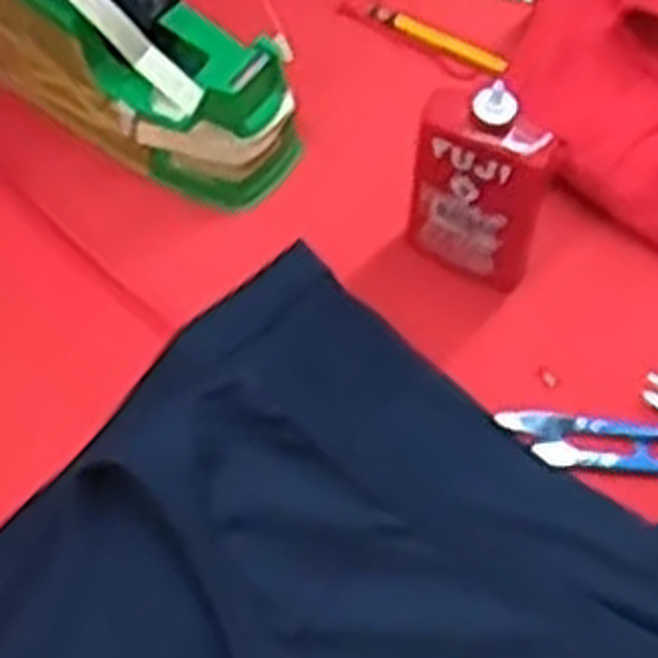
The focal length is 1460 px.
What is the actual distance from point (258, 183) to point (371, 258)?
0.070 meters

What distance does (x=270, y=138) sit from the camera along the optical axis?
0.659 meters

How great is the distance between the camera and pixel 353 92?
28.61 inches

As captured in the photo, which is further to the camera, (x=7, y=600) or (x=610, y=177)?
(x=610, y=177)

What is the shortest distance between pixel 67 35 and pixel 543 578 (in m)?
0.323

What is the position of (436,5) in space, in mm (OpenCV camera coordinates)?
(56, -168, 751)

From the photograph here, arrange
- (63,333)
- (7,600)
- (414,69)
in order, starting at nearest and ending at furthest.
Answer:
(7,600)
(63,333)
(414,69)

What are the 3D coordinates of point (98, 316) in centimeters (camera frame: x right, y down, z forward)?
(-10.1, -0.5, 64.7)

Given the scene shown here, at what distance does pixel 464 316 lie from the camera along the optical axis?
656mm

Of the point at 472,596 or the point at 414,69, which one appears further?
the point at 414,69

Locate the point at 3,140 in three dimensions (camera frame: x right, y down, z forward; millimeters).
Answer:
(-154, -89, 701)

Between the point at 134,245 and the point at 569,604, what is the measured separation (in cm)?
25.5

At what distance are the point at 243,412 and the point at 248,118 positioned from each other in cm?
14.0

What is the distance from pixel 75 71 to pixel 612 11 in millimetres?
261

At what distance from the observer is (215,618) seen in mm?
559

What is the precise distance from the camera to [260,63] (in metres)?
0.652

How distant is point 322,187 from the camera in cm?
69.6

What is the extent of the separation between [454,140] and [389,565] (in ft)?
0.570

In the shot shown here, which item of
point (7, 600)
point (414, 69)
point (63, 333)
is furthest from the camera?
point (414, 69)

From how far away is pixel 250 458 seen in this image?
1.924ft

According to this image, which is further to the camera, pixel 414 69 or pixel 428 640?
pixel 414 69

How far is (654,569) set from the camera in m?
0.573

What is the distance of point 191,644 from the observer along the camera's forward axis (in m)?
0.552
